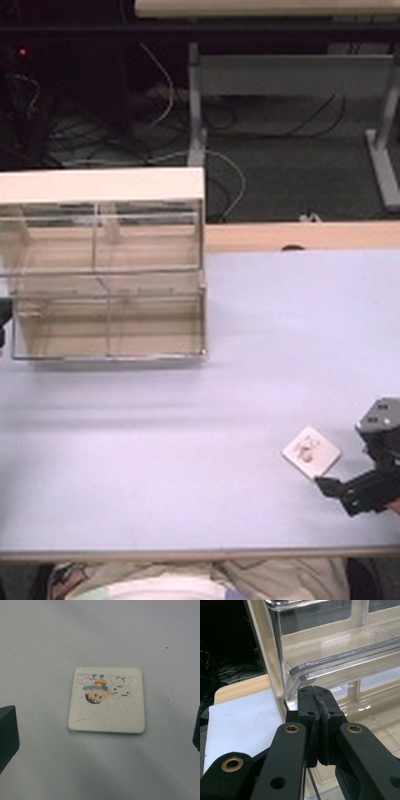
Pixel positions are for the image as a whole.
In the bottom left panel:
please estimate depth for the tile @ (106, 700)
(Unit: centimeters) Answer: Roughly 14.5 cm.
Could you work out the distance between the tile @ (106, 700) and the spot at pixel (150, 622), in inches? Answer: Looks like 4.1 in.
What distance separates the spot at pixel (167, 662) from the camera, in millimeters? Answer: Its depth is about 167 mm.
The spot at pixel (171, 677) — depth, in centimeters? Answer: About 16.0 cm.
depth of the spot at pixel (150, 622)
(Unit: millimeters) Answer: Maybe 189 mm.
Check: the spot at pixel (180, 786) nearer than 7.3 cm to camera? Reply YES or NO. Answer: NO
